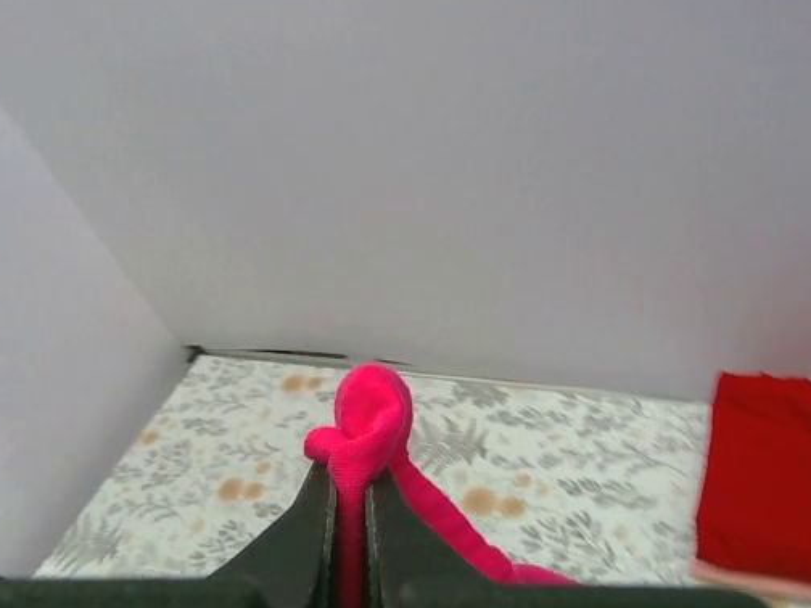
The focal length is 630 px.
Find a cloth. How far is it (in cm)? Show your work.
Position in the image: (787, 497)
Opposite edges: (786, 380), (786, 592)
Size in pixels = 592 − 380 = 212 px
Physical size ≈ 21.0 cm
Depth = focal length × physical size / size in pixels = 630 × 21.0 / 212 = 62.4 cm
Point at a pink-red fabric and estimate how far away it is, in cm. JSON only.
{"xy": [366, 441], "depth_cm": 13.0}
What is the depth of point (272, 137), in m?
0.741
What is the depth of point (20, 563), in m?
0.943
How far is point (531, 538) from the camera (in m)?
0.692
